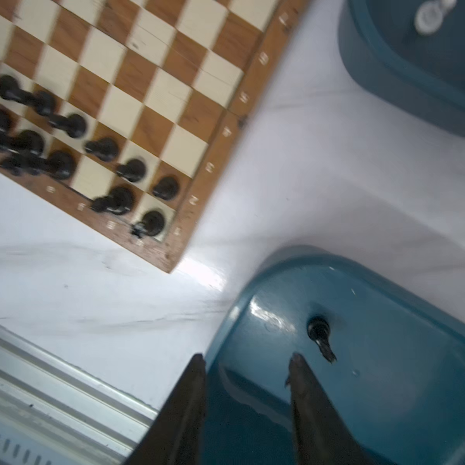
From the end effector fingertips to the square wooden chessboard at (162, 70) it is 17.5 cm.
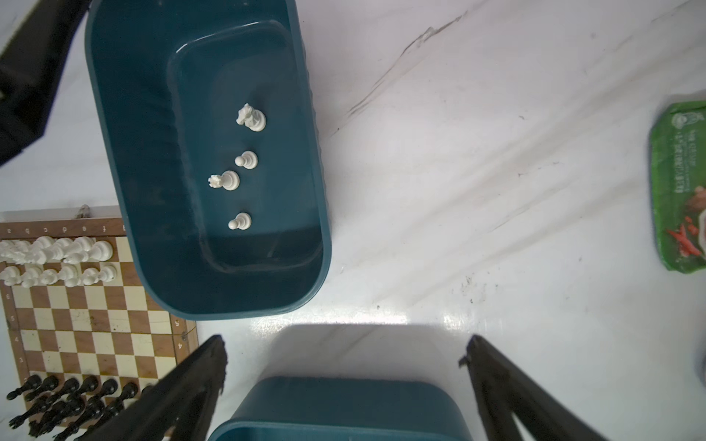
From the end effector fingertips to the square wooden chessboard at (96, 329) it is 34.2 cm.
